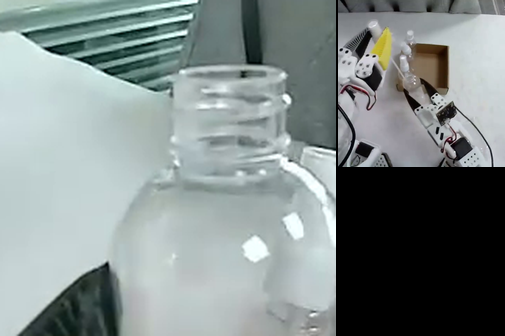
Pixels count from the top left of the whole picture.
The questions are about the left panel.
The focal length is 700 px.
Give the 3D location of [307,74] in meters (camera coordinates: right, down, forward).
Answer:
(0.106, -0.072, 0.529)

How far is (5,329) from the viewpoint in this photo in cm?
34.0

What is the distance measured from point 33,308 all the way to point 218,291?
251mm

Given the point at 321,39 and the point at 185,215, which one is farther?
the point at 321,39

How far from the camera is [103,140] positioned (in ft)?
1.745

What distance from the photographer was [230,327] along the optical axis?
12.1cm

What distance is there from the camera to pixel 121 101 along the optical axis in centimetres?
60.6

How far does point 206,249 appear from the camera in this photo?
0.120m

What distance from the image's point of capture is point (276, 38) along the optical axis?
53.0 centimetres

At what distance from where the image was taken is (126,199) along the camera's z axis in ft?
1.493

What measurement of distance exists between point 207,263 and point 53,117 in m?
0.458

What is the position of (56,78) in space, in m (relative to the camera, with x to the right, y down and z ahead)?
(-0.098, -0.079, 0.640)

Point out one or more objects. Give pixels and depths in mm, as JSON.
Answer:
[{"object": "open-necked bottle", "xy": [226, 269], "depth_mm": 119}]

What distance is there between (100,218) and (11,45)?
0.337 metres

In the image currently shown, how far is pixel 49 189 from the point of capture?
18.19 inches

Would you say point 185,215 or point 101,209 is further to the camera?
point 101,209
